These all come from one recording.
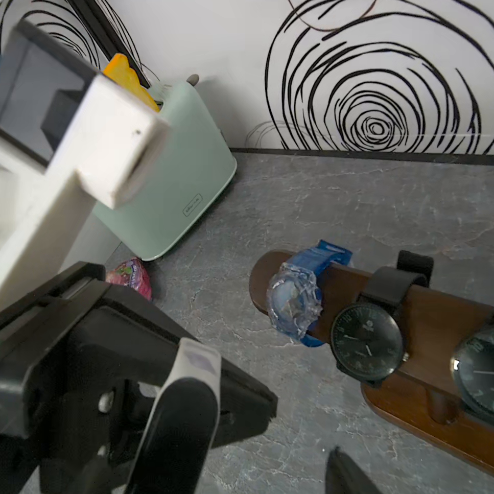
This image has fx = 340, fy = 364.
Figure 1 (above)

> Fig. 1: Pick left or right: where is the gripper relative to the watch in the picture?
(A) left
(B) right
B
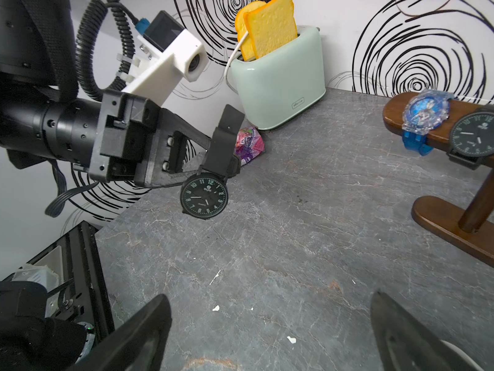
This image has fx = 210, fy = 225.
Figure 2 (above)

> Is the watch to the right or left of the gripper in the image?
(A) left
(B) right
B
